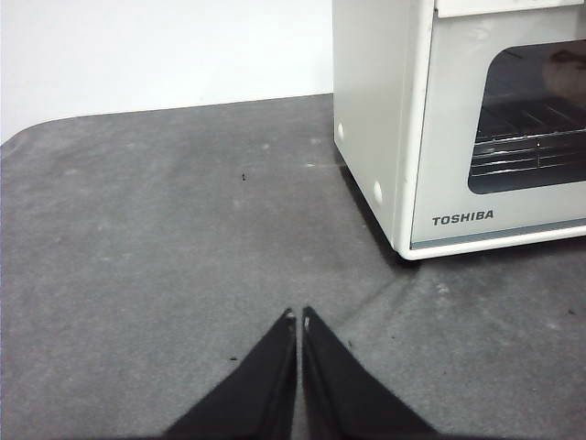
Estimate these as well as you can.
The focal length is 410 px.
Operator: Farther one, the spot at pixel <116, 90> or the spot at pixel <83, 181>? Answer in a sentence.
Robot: The spot at pixel <116, 90> is the more distant one.
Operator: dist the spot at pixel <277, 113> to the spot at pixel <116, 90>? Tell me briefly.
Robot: Roughly 10.0 inches.
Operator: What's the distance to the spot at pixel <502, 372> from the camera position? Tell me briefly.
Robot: Around 9.3 inches.
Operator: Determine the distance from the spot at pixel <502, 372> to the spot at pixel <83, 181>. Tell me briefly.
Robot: Somewhere around 17.7 inches.
